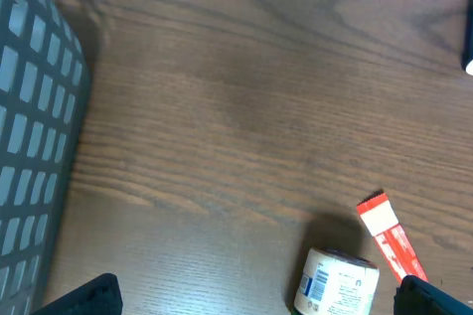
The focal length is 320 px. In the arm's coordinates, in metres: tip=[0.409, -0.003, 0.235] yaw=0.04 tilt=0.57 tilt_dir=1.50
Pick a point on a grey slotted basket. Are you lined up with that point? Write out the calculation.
Grey slotted basket: pixel (13, 78)
Where the gripper would land: (238, 236)
Error right in the image ≈ -0.147 m
Error up in the image ≈ 0.108 m
Image right, in the arm's axes = (cos(yaw), sin(yaw)) = (cos(0.04), sin(0.04)) = (0.999, 0.040)
Image up, in the arm's axes = (-sin(yaw), cos(yaw)) = (-0.040, 0.999)
Move = error right · image right + error up · image up = -0.147 · (0.999, 0.040) + 0.108 · (-0.040, 0.999) = (-0.151, 0.102) m
Target = tip + move = (0.409, -0.003) + (-0.151, 0.102) = (0.258, 0.099) m
Distance to move = √((-0.151)² + 0.102²) = 0.182 m
Lined up (within 0.02 m)? 0.182 ≥ 0.02, so no
